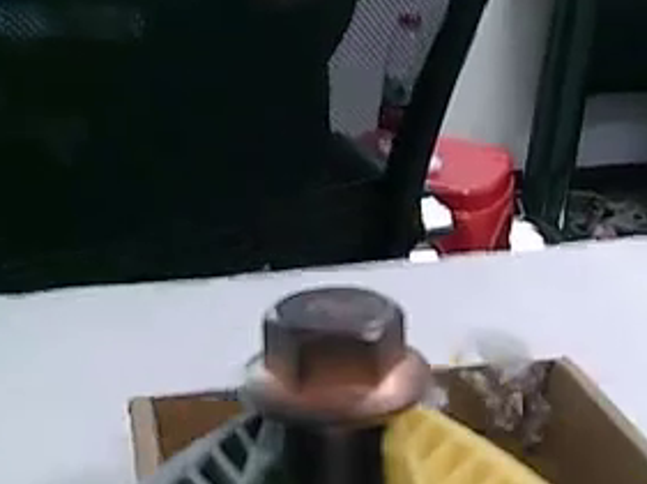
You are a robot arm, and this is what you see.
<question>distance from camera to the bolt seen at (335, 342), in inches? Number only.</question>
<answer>4.5</answer>
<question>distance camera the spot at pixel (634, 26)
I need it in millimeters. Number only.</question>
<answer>2342</answer>
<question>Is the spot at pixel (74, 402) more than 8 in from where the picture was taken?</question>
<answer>yes</answer>
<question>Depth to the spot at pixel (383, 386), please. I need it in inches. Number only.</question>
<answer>4.6</answer>
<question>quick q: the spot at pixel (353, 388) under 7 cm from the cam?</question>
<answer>no</answer>
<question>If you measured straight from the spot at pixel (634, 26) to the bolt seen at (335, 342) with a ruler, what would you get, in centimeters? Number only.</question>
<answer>239.0</answer>
